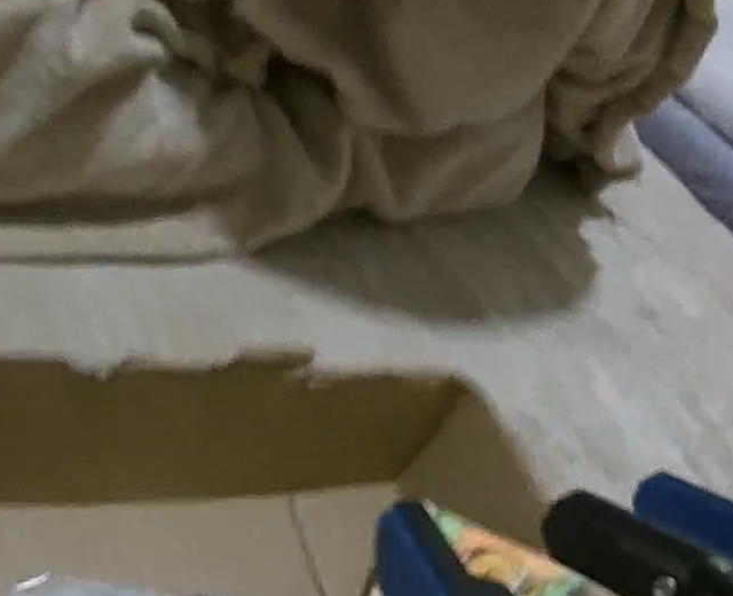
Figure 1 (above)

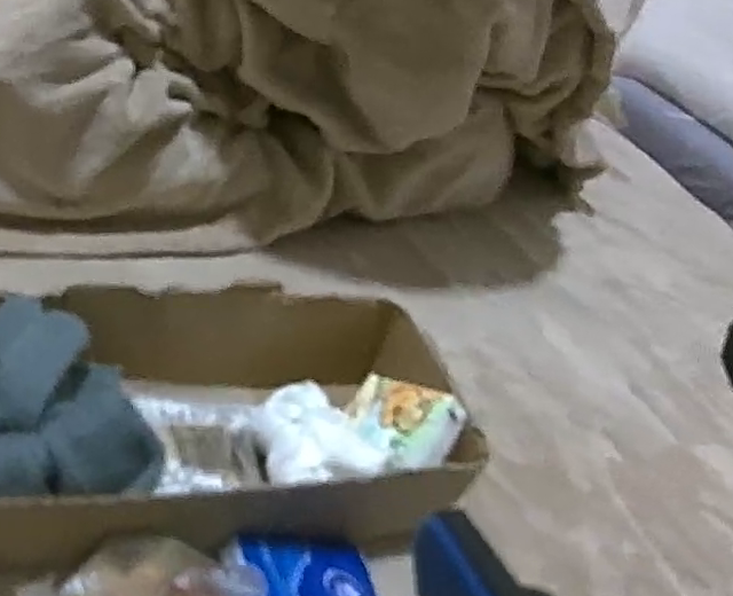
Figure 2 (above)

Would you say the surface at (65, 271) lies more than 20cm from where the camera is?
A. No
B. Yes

B

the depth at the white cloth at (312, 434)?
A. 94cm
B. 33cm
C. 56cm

B

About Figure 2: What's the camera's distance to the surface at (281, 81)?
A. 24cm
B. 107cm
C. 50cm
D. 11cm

C

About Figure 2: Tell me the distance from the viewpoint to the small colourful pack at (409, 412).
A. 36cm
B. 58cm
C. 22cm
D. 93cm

A

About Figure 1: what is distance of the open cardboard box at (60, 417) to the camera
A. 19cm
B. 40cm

A

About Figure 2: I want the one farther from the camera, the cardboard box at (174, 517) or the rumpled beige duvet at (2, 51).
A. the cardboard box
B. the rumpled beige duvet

B

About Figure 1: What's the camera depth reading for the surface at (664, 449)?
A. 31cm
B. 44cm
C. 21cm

B

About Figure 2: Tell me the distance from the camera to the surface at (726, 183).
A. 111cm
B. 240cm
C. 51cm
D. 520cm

A

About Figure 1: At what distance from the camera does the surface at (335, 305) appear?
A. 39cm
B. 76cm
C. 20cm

A

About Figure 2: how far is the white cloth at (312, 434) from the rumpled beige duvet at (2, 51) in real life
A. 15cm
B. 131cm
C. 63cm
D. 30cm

D

